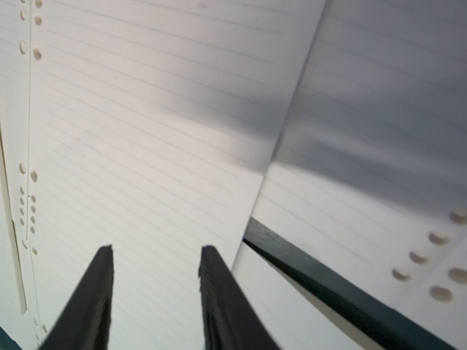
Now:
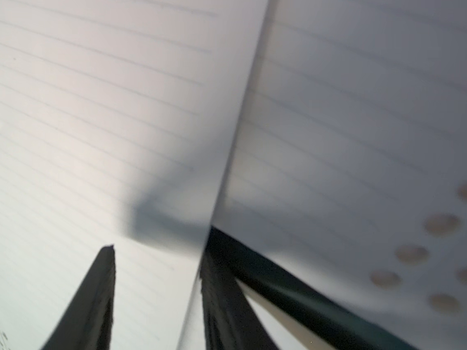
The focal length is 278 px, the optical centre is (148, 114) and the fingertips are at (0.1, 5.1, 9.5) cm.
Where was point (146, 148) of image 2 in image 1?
[212, 146]
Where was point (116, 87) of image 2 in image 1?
[194, 102]
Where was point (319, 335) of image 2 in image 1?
[345, 317]
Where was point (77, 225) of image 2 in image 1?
[145, 207]
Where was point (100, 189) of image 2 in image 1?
[170, 177]
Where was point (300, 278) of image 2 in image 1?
[329, 267]
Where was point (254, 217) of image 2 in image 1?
[288, 215]
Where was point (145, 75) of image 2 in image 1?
[216, 96]
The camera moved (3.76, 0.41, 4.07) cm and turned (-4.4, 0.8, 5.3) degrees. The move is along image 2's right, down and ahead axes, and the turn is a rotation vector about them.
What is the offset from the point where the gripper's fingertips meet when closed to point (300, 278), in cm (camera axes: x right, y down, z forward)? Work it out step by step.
Same point in image 1: (329, 267)
Lens distortion: small, but non-square pixels can throw off triangulation
Estimated depth ≈ 8.2 cm
Right of the camera ≈ 4.5 cm
Down from the camera ≈ 4.6 cm
Offset = (right, down, depth) − fingertips = (4.5, 4.6, 8.2) − (0.1, 5.1, 9.5) = (4.4, -0.5, -1.3) cm
Is that point where the fingertips would close? maybe
